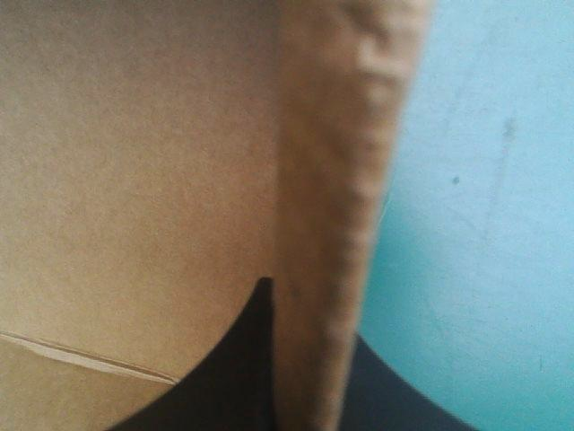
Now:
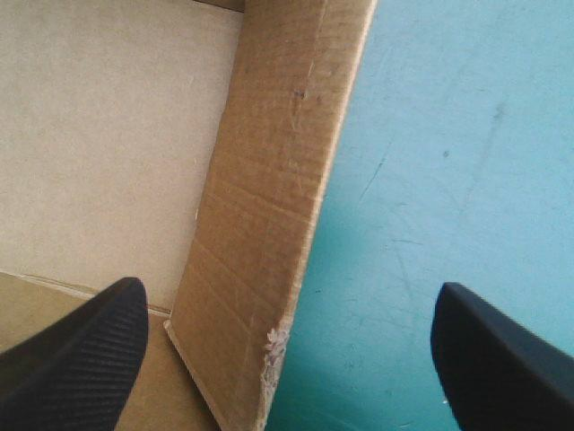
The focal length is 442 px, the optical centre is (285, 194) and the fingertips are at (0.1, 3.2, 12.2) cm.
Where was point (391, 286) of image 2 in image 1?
[420, 327]
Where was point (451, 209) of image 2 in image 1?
[471, 237]
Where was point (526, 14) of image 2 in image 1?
[521, 24]
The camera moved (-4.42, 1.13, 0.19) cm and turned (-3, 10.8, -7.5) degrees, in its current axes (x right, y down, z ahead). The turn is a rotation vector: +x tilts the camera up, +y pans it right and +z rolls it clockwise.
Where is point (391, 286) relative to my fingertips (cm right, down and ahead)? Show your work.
Match in image 1: (420, 327)
Lens distortion: small
Corrected for the turn = (420, 327) rotated by (3, -10.8, 7.5) degrees = (316, 308)
Shift in x = 316 - 391 = -75 px
Pixels from centre = 316 - 285 = 31 px
Depth = (focal length · move right - pixels from centre · move ahead) / shift = (442 · (-4.42) - 31 · 0.19) / (-75) = (-1953.64 - 5.89) / (-75) = -1959.53 / (-75) = 26.1 cm
Right of the camera = (x - centre x) · depth / focal length = (391 - 285) · 26.1 / 442 = 6.3 cm
Down from the camera = (y - centre y) · depth / focal length = (286 - 194) · 26.1 / 442 = 5.4 cm
From the fingertips = (right, down, depth) - fingertips = (6.3, 5.4, 26.1) - (0.1, 3.2, 12.2) = (6.2, 2.2, 13.9) cm
Between the fingers? no
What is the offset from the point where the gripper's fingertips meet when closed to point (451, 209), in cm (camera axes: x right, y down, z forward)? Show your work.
Match in image 1: (471, 237)
Lens distortion: small
Corrected for the turn = (471, 237) rotated by (3, -10.8, 7.5) degrees = (374, 229)
Shift in x = 374 - 451 = -77 px
Pixels from centre = 374 - 285 = 89 px
Depth = (focal length · move right - pixels from centre · move ahead) / shift = (442 · (-4.42) - 89 · 0.19) / (-77) = (-1953.64 - 16.91) / (-77) = -1970.55 / (-77) = 25.6 cm
Right of the camera = (x - centre x) · depth / focal length = (451 - 285) · 25.6 / 442 = 9.6 cm
Down from the camera = (y - centre y) · depth / focal length = (209 - 194) · 25.6 / 442 = 0.9 cm
From the fingertips = (right, down, depth) - fingertips = (9.6, 0.9, 25.6) - (0.1, 3.2, 12.2) = (9.5, -2.3, 13.4) cm
Between the fingers? no
